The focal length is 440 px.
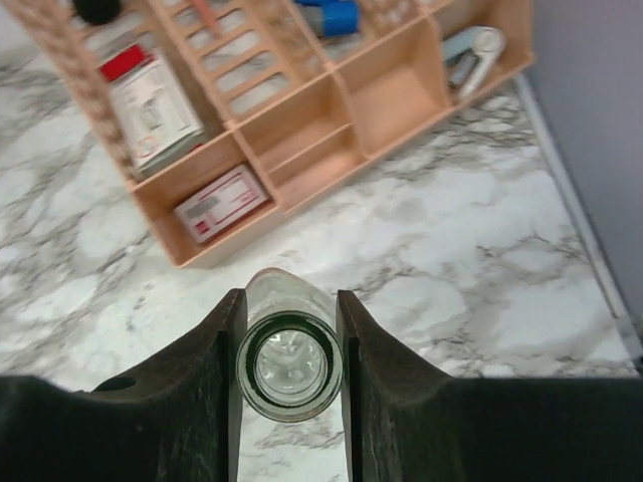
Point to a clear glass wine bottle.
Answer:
[289,366]

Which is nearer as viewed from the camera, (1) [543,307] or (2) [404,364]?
(2) [404,364]

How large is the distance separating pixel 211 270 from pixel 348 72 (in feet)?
0.642

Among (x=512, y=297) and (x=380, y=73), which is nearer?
(x=380, y=73)

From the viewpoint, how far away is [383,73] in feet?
1.174

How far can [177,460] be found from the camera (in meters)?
0.068

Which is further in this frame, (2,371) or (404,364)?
(2,371)

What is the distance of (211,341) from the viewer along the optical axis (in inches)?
3.78

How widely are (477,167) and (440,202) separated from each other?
4.7cm

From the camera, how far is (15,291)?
0.365 m

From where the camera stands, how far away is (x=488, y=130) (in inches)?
15.67

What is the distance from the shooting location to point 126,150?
312mm

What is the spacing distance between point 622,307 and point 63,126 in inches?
20.77

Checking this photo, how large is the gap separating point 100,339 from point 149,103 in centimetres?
20.1

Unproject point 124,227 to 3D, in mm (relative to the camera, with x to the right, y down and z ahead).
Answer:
(-172, -12, 374)

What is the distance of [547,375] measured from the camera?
382 millimetres

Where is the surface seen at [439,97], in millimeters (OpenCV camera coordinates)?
(96, -117, 358)

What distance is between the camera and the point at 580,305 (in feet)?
1.276
